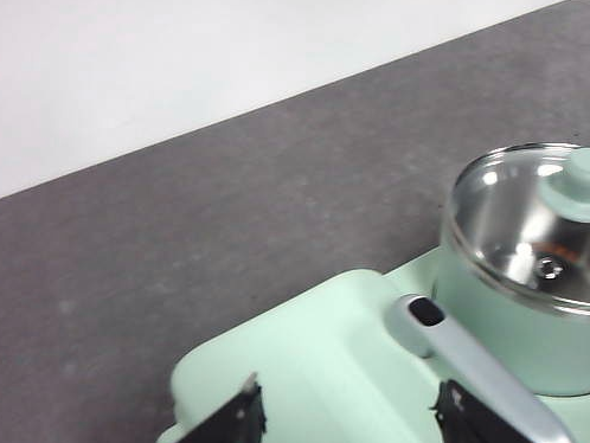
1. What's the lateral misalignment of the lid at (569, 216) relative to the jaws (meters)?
0.130 meters right
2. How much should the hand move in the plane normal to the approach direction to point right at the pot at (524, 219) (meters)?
0.119 meters right and 0.028 meters down
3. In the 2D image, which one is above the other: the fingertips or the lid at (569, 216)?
The lid at (569, 216)
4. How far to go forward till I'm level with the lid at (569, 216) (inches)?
Approx. 8.4 inches
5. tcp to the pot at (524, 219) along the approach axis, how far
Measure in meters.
Approx. 0.261 meters
